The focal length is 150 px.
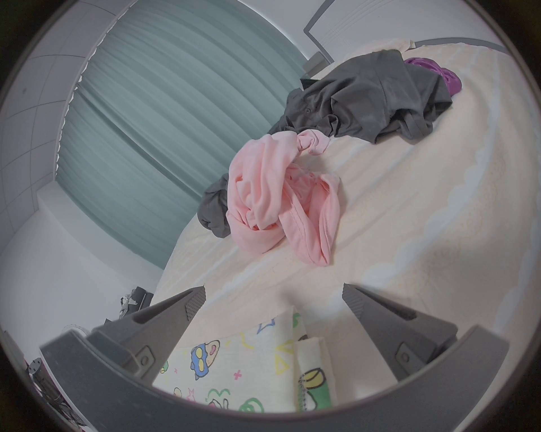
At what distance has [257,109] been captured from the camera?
114.5cm

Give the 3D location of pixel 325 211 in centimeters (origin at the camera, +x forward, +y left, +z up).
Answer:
(12.9, -5.1, 0.4)

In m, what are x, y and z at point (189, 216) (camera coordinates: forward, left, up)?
(1.644, 0.981, 0.001)

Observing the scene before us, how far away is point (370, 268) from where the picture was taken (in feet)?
0.284

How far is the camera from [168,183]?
1.382 meters

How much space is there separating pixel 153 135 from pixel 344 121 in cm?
166.0

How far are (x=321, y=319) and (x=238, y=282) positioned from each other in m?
0.129

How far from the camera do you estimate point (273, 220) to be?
0.138 m

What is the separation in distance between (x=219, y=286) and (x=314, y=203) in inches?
7.72

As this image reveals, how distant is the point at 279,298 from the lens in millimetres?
128

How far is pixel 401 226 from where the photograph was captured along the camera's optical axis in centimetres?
8.4

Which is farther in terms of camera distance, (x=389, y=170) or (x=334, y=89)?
(x=334, y=89)

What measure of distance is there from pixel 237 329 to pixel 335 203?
0.553 ft

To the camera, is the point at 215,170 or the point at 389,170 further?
the point at 215,170

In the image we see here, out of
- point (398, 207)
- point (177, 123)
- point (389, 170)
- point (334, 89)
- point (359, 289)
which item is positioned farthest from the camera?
point (177, 123)

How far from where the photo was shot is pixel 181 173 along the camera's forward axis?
1337 mm

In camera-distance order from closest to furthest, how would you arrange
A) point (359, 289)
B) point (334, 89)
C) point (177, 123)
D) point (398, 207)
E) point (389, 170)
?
point (359, 289), point (398, 207), point (389, 170), point (334, 89), point (177, 123)

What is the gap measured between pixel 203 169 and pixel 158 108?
769 mm

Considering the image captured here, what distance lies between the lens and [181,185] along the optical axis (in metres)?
1.423

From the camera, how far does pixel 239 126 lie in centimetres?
119.9

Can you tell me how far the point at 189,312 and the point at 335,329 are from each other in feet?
0.310

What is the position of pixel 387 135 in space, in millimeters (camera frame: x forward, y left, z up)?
(140, -150, 104)

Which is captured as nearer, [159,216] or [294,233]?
[294,233]
